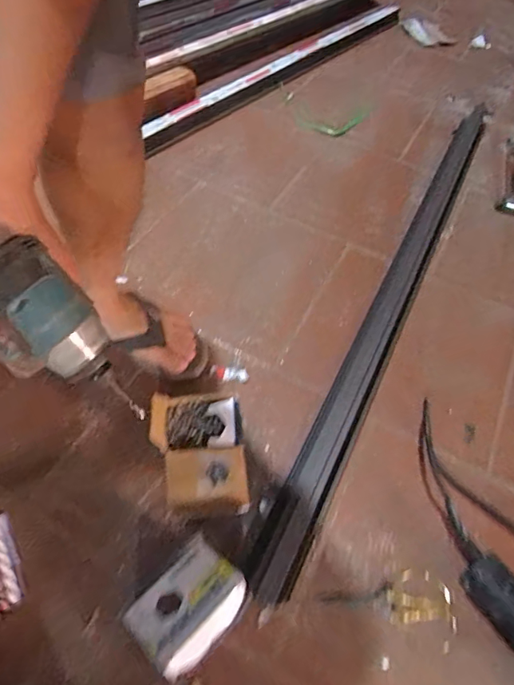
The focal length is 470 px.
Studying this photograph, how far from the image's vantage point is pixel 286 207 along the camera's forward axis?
3.865ft

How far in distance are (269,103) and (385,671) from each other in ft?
4.906

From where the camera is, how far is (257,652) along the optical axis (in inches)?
24.14

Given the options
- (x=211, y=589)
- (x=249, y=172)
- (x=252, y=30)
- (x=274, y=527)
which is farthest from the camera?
(x=252, y=30)

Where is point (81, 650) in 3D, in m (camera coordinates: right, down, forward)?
(-0.221, 0.387, 0.594)

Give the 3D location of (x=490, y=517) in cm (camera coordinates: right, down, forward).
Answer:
(38.2, 28.7, 77.5)

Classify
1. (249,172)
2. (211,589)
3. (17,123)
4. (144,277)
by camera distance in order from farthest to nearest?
(249,172)
(144,277)
(211,589)
(17,123)

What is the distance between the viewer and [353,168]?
132.6 centimetres

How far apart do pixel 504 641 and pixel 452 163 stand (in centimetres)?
113.4

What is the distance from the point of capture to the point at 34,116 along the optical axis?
1.088 ft

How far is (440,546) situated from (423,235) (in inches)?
26.28

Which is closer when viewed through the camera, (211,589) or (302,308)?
(211,589)

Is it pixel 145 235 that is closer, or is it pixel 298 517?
pixel 298 517

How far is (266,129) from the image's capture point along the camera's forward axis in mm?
1443

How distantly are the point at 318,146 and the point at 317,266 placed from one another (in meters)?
0.536

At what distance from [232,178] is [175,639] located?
1.037 meters

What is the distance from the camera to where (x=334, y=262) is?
1.061 m

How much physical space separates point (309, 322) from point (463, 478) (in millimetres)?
396

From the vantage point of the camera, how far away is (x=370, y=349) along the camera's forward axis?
2.907 feet

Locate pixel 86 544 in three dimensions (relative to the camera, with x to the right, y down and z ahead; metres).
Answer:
(-0.242, 0.287, 0.671)

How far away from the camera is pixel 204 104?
1.387m

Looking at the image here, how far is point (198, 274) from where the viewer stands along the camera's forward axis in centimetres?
100.4

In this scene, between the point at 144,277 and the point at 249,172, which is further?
the point at 249,172
